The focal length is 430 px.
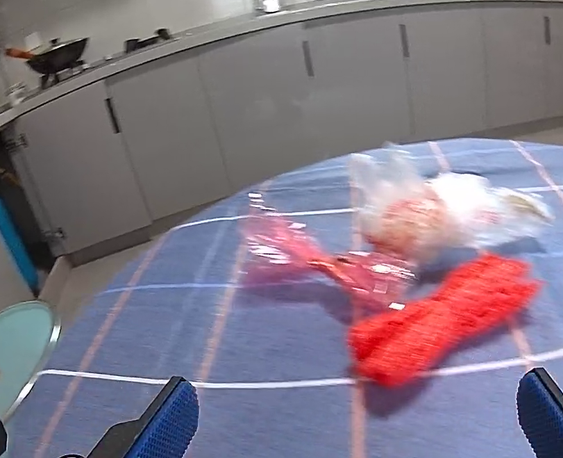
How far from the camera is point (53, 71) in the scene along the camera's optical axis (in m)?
1.629

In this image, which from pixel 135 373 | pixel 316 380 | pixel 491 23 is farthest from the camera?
pixel 491 23

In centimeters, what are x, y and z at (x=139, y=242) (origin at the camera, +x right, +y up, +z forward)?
(-64.2, -5.4, 185.4)

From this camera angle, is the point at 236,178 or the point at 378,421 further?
the point at 236,178

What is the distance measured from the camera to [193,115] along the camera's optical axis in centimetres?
166.9

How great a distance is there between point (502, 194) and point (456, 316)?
0.101m

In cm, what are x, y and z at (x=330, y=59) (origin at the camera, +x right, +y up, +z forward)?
(18.2, 69.8, 166.1)

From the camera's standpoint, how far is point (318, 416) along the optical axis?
19.5 cm

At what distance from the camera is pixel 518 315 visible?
215 millimetres

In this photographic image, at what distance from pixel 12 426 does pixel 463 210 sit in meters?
0.324

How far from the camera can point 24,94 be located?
63.68 inches

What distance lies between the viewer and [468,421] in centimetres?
16.8

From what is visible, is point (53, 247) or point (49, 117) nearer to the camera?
point (49, 117)

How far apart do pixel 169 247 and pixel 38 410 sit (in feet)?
0.606

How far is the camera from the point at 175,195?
71.20 inches

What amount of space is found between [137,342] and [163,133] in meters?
1.535

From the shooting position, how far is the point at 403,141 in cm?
188.7

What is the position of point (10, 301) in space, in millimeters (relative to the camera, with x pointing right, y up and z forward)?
(-929, -217, 1223)

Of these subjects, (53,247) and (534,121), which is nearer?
(53,247)

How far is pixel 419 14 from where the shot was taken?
161.8cm

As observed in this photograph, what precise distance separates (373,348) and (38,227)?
75.24 inches

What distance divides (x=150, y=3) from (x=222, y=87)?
30.73 inches

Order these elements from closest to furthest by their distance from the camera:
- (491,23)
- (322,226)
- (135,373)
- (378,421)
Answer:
(378,421) < (135,373) < (322,226) < (491,23)
